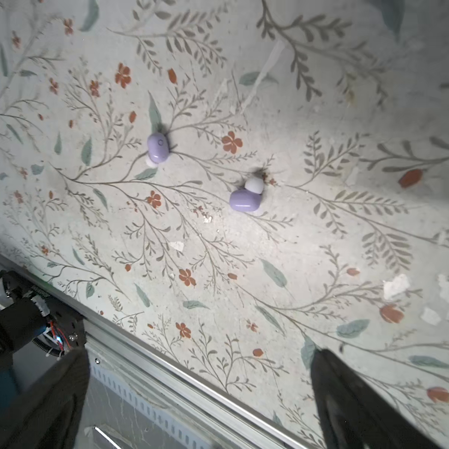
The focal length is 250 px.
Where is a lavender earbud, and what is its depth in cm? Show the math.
Location: (244, 200)
Edges: (234, 191), (261, 196)
Size in the image = sqrt((261 - 234)^2 + (196 - 191)^2) = 27 px
Actual size: about 1.8 cm
Depth = focal length * actual size / size in the image = 250 * 1.8 / 27 = 16.7 cm
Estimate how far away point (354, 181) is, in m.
0.14
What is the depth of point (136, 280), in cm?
27.7
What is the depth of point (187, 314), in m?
0.25
